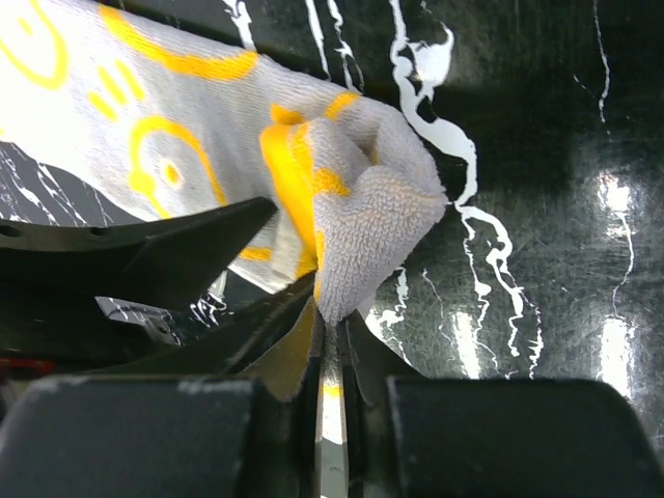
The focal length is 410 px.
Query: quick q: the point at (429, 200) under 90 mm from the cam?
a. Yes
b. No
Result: b.
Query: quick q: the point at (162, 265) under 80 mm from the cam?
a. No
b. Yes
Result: a.
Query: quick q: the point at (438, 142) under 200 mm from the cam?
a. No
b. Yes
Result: b.
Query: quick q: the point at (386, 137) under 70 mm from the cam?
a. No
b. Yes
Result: a.
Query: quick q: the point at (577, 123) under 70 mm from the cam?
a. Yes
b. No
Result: b.
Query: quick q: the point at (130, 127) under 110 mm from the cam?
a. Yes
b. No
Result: b.
